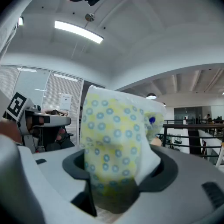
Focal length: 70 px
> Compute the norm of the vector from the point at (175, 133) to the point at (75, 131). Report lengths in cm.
Approx. 624.5 cm
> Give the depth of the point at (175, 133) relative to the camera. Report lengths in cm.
Approx. 363.2 cm
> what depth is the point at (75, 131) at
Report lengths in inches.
Approx. 67.6 in
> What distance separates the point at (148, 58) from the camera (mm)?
Approx. 1199 mm
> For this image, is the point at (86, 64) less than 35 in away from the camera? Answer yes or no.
No
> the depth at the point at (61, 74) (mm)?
Approx. 1466 mm
